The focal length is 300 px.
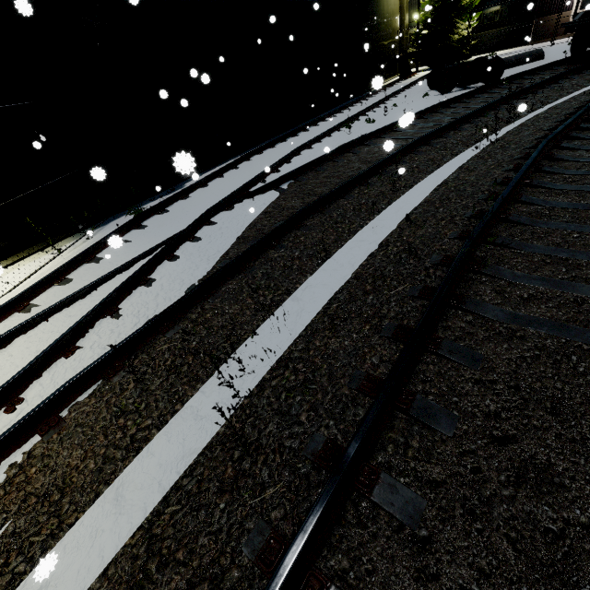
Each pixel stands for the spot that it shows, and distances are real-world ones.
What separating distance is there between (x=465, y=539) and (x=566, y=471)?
82cm

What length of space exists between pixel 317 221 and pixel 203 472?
4.40m

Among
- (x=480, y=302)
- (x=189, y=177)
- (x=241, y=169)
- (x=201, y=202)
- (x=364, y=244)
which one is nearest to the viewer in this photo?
(x=480, y=302)

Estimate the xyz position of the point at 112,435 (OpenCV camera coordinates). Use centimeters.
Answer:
(-176, 136, 286)

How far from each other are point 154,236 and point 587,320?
700cm

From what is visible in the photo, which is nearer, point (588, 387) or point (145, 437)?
point (588, 387)

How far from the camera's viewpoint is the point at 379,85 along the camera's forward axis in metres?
2.29

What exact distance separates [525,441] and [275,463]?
181cm

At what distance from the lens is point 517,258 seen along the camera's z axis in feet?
11.9

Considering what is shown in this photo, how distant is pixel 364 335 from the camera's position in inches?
124

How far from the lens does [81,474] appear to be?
103 inches

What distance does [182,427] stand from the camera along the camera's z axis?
2865 millimetres

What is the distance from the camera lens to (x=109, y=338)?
12.7 feet

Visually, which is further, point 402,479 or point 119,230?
point 119,230

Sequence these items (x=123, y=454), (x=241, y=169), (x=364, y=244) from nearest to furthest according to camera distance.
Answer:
(x=123, y=454) < (x=364, y=244) < (x=241, y=169)

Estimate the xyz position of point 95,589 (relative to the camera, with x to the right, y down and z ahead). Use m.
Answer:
(-1.35, 1.99, 1.99)

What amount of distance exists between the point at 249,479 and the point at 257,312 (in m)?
2.05

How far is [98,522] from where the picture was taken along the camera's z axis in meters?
2.34

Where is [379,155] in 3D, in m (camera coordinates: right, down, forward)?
(2.34, -3.88, 8.20)

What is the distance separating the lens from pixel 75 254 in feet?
21.4

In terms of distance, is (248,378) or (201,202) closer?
(248,378)

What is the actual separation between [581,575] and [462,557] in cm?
56

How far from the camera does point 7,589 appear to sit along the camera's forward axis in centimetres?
209
